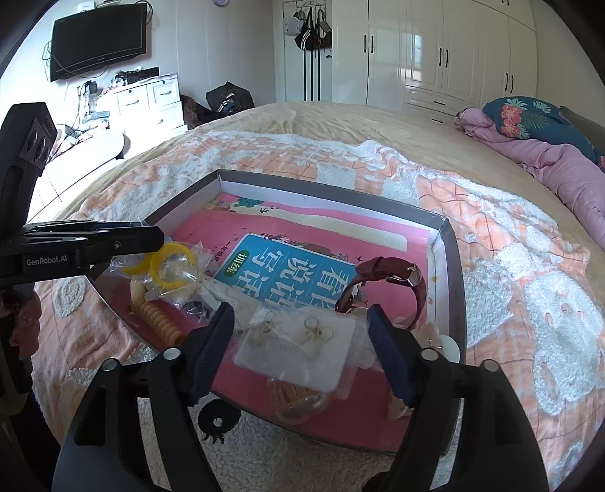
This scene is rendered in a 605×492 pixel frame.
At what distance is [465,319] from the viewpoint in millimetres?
125

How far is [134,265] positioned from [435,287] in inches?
10.31

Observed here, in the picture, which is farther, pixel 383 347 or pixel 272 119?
pixel 272 119

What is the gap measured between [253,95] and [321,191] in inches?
116.02

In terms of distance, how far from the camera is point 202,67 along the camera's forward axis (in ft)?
5.06

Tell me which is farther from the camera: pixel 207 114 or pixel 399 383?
pixel 207 114

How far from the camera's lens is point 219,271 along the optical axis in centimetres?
20.4

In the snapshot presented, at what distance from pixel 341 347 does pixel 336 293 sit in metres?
0.09

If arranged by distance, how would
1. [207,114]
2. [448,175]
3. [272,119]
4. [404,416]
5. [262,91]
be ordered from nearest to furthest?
[404,416] < [448,175] < [272,119] < [207,114] < [262,91]

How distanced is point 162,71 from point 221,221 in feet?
6.40

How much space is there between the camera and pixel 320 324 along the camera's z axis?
11.1cm

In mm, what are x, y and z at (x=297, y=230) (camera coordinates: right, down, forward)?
(-4, -20, 250)

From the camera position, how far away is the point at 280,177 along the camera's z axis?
27.6 centimetres

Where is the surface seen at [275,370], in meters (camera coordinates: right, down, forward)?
(-0.012, 0.058, 0.100)

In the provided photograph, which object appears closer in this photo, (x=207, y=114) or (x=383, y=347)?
(x=383, y=347)

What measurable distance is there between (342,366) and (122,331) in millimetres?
187

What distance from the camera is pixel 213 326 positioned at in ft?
0.28

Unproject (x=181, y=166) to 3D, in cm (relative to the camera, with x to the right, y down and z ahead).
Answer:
(-25.3, -17.4, 42.3)

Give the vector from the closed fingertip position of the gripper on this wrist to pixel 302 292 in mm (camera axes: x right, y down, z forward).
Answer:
(0, -1, 59)

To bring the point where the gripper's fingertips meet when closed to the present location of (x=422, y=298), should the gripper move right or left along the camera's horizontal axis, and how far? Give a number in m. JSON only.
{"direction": "right", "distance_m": 0.066}

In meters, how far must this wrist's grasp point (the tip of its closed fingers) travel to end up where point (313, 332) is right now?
0.02

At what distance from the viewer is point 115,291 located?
0.18 metres

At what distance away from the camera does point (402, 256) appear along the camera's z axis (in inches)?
8.78

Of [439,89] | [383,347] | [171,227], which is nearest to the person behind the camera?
[383,347]

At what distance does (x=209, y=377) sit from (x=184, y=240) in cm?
20.2

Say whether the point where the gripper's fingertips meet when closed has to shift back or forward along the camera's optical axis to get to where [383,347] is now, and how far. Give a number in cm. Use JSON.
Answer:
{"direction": "back", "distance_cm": 4.4}

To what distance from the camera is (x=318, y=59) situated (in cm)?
235.8
